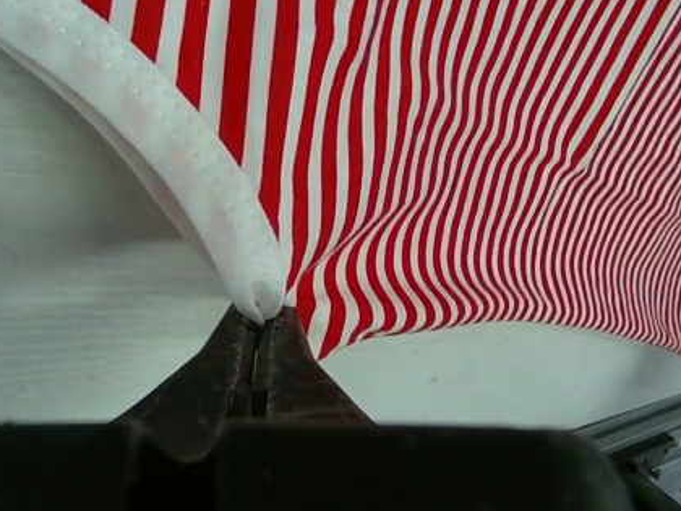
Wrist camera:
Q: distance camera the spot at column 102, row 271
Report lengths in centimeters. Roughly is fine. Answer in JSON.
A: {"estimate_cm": 15}
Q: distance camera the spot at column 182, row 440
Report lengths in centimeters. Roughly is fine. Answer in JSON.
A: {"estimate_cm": 7}
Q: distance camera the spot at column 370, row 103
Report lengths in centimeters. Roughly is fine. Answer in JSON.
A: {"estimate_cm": 18}
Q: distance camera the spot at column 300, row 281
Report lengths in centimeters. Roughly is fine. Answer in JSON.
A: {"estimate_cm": 19}
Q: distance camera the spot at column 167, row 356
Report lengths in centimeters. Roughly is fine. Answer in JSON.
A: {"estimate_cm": 18}
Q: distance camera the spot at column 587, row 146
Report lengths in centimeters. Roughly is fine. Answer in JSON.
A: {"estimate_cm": 26}
